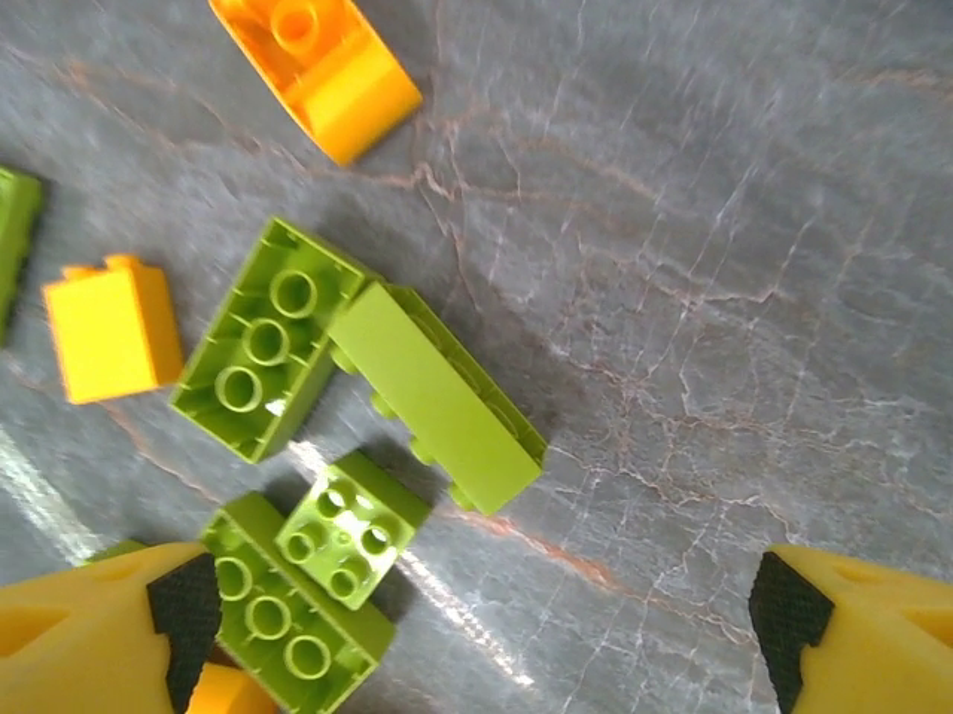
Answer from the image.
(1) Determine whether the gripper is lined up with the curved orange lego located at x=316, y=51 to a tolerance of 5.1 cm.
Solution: No.
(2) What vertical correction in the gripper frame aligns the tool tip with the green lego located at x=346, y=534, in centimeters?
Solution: Down: 5 cm.
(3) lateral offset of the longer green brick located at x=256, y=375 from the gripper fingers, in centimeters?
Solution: Left: 6 cm.
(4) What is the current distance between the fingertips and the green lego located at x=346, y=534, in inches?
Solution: 3 in.
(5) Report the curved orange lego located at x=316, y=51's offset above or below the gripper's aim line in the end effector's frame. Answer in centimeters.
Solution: Up: 8 cm.
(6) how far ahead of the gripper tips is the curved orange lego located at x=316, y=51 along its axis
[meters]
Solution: 0.11 m.
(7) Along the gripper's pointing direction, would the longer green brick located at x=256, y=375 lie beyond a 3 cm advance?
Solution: Yes.
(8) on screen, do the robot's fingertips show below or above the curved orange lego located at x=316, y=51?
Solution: Below.
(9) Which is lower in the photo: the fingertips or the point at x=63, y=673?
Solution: The point at x=63, y=673.
